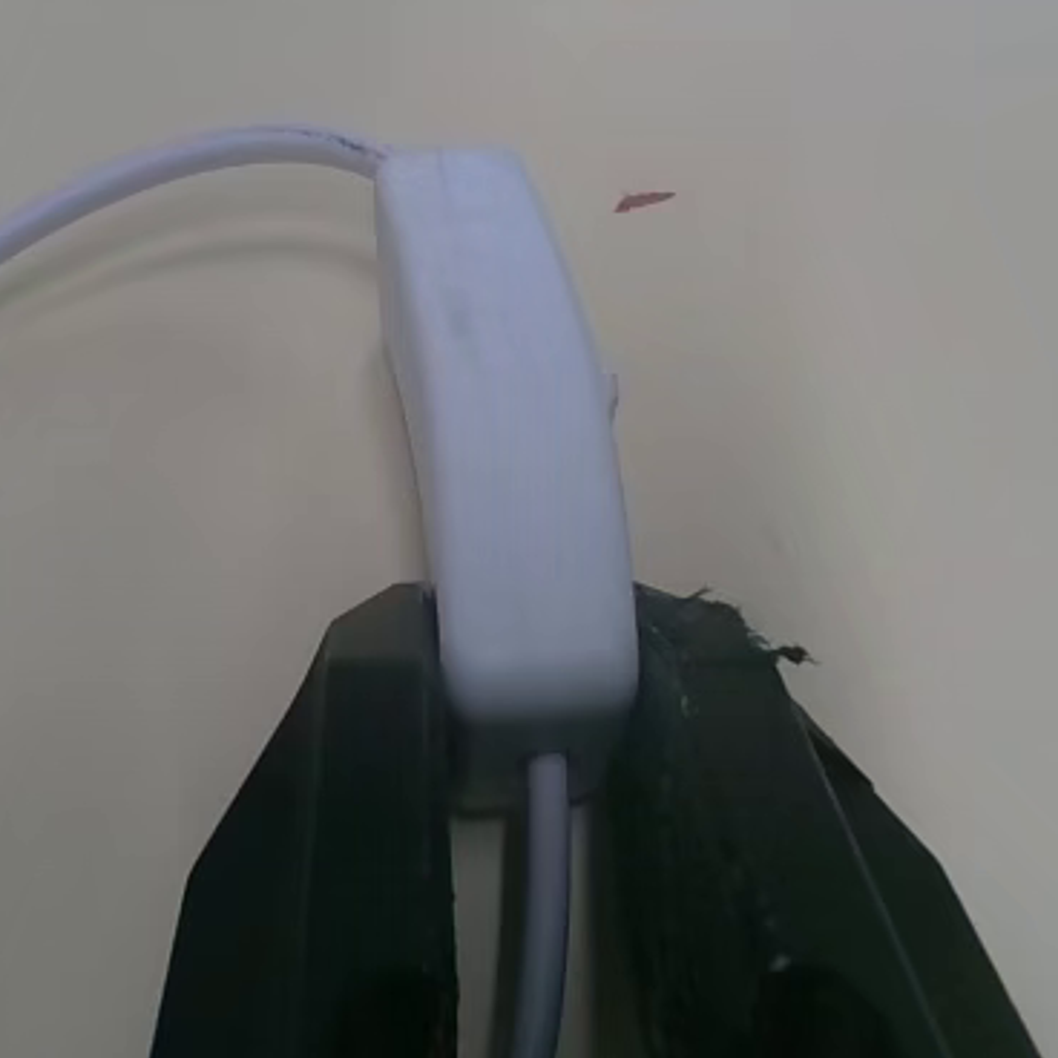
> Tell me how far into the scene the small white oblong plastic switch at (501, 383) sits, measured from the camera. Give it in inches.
~3.5 inches
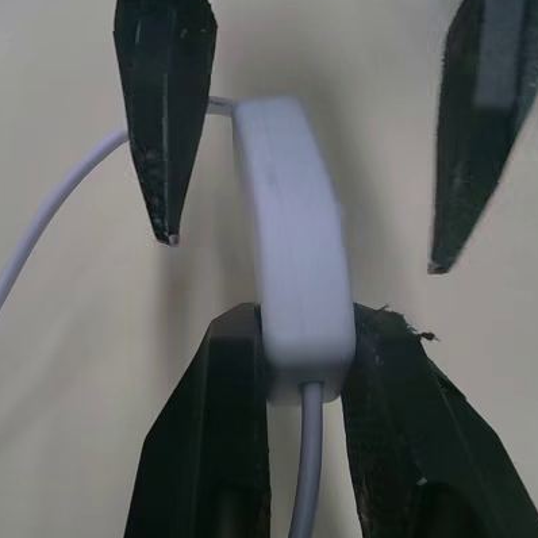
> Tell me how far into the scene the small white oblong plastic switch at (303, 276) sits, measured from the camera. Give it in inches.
~3.1 inches
